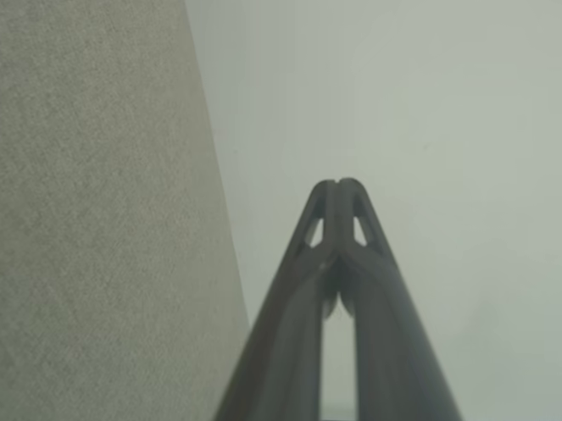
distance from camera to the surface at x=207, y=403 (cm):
43
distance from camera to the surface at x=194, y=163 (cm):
37
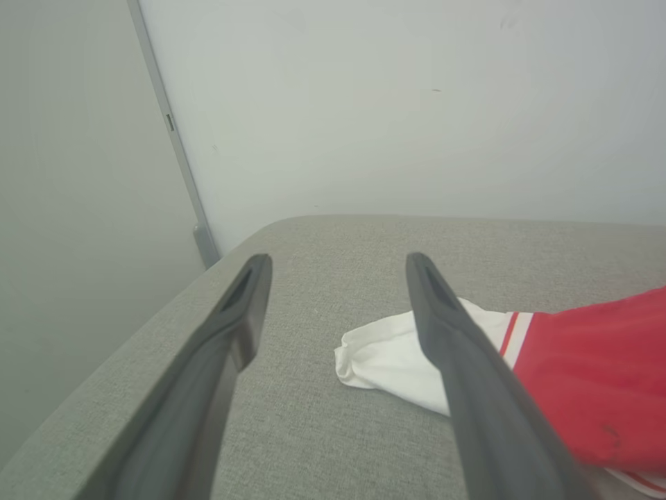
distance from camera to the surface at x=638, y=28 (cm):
44
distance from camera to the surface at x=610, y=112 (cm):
50
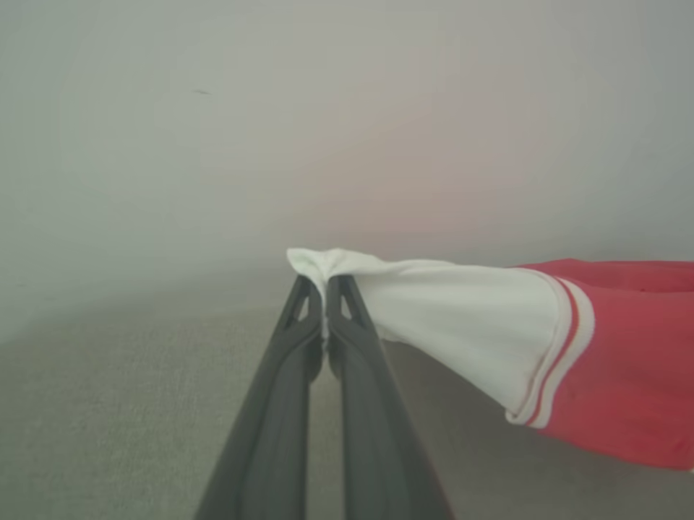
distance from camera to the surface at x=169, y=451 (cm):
23
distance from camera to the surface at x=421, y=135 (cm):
41
